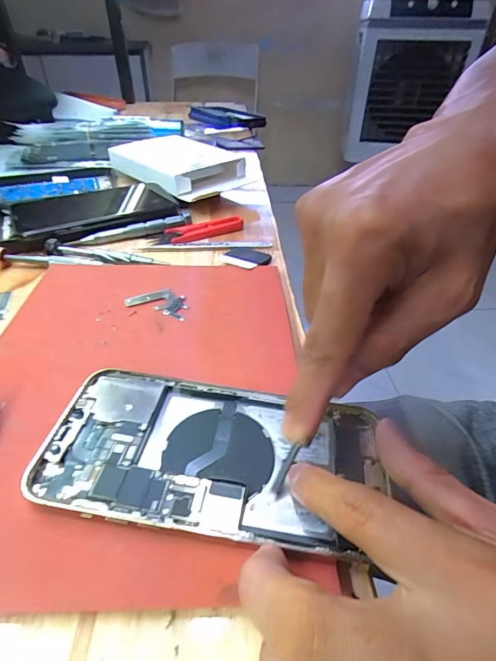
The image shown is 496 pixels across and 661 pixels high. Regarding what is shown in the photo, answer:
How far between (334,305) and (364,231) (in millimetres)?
29

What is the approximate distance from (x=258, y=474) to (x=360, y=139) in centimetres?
178.8

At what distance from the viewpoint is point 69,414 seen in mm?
192

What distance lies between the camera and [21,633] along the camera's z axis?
0.135 meters

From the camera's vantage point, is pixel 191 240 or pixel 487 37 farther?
pixel 487 37

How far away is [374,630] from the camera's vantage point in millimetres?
97

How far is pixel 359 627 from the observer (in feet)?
0.319

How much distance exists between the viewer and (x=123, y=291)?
0.958 ft

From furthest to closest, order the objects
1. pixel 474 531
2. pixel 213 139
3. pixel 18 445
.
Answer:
1. pixel 213 139
2. pixel 18 445
3. pixel 474 531

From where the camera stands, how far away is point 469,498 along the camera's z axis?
0.148 m

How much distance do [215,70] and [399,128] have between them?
0.817 meters

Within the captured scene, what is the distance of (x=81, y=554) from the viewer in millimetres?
150

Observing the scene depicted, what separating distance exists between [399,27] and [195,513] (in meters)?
1.647

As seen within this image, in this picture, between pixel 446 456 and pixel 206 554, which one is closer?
pixel 206 554

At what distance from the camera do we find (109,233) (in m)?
0.363

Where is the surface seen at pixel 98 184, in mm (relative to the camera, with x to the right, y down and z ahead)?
(-195, -190, 488)

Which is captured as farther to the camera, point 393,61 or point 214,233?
point 393,61

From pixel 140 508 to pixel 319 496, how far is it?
0.247 feet

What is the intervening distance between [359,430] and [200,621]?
110 millimetres

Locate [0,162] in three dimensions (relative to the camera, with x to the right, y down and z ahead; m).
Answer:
(-0.312, -0.212, 0.472)

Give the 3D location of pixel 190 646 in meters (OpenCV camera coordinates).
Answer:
(-0.021, 0.114, 0.135)

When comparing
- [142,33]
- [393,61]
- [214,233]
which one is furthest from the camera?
[393,61]

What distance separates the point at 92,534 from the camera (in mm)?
155
